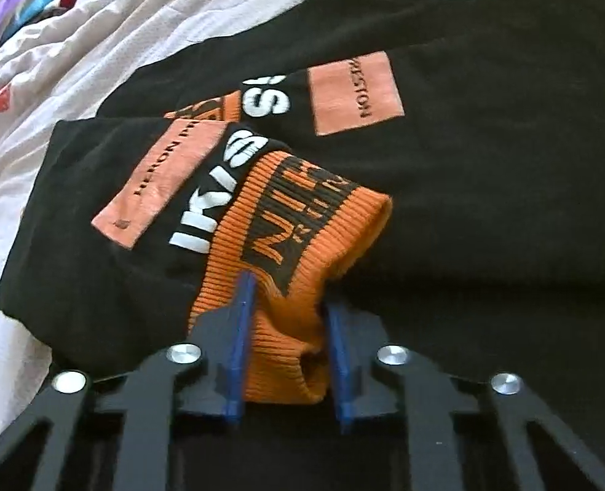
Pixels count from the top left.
(1) depth from camera for the spot at (422, 365)
Answer in centimetres.
Solution: 7.9 cm
(2) What depth would a depth sensor at the camera report for the spot at (173, 266), in centimetres?
Solution: 13.3 cm
(3) Is it the spot at (338, 275) or the spot at (308, 0) that's closer to the camera?
Solution: the spot at (338, 275)
(4) For this image, determine the depth of the spot at (29, 162). Answer in centimetres.
Solution: 30.1 cm
(5) From the camera's point of view, which is nearer: the spot at (102, 50) or the spot at (435, 332)?
Solution: the spot at (435, 332)
(6) What is the true 3D distance from the spot at (435, 332) to the spot at (173, 266), in centimetres?
Solution: 9.3 cm
(7) How far is the spot at (308, 0) to the spot at (29, 162), in centimetres?
Solution: 30.6 cm
